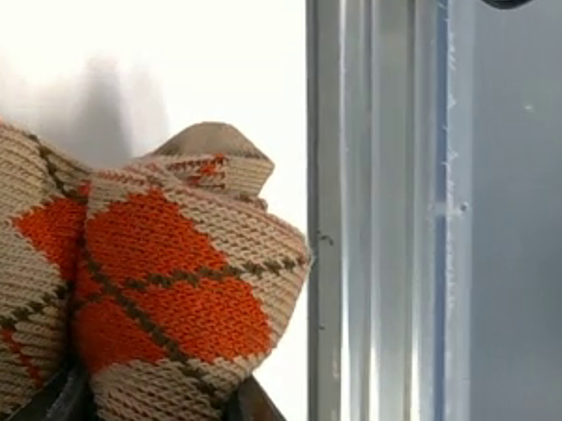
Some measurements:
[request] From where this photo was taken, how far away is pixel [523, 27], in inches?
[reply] Its depth is about 13.9 inches.
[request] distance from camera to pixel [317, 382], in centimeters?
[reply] Close to 23.2 centimeters.
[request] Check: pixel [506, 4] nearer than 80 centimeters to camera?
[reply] yes
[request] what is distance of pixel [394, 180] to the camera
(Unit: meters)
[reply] The depth is 0.265 meters.
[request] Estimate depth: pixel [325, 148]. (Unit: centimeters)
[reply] It's roughly 23.6 centimeters from the lens.
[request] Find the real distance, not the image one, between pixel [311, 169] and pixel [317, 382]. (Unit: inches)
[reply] It's about 2.6 inches.
